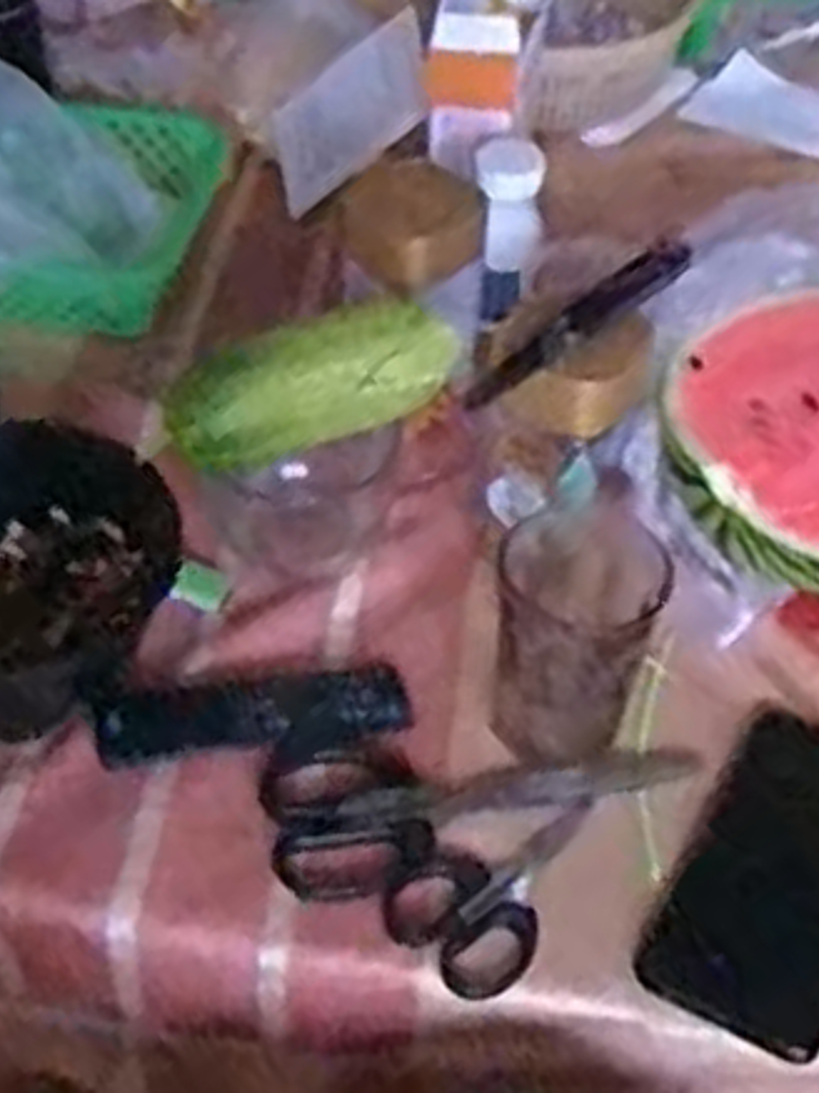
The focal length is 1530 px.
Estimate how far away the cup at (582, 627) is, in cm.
69.7
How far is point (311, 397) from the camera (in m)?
0.705
